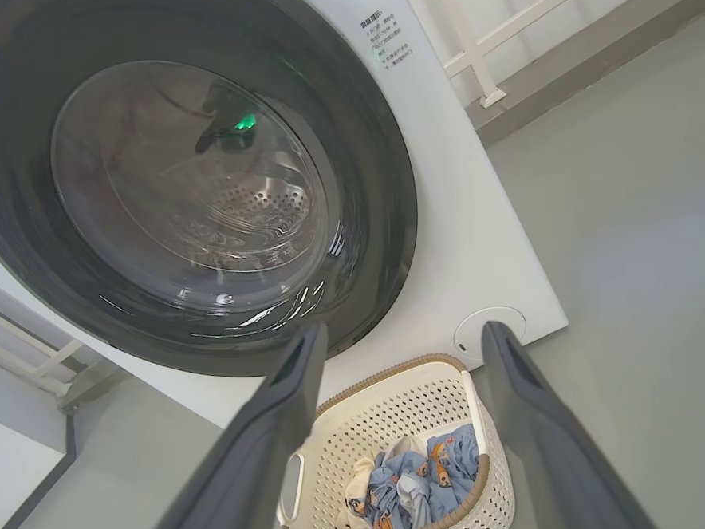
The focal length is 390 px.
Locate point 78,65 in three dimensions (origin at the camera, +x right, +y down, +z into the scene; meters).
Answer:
(-0.230, -0.167, 0.346)

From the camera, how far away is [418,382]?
1.777ft

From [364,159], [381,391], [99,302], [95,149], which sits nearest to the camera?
[364,159]

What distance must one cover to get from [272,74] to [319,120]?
52 mm

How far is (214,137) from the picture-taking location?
0.428 meters

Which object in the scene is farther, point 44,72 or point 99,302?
point 99,302

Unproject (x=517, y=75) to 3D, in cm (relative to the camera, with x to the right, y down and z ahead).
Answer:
(51.7, -59.5, 119.9)

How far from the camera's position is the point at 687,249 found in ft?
1.711

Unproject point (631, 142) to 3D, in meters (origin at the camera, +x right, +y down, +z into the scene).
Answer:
(0.574, -0.253, 0.761)

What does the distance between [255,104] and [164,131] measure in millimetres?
110

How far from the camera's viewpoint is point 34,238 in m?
0.447

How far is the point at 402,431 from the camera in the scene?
23.26 inches

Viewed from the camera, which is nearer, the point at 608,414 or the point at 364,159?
the point at 364,159

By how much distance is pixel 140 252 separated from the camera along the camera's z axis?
19.91 inches

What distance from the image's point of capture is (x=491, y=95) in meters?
1.135

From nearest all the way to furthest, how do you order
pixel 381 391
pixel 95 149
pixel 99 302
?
pixel 95 149
pixel 99 302
pixel 381 391

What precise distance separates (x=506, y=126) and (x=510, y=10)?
31.6 centimetres

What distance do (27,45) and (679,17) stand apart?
1.344 metres

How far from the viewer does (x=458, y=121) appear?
1.238 ft

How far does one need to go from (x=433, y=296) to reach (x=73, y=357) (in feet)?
6.392

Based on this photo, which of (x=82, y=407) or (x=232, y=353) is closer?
(x=232, y=353)

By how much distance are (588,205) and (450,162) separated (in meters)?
0.465

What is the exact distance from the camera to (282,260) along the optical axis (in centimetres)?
51.4
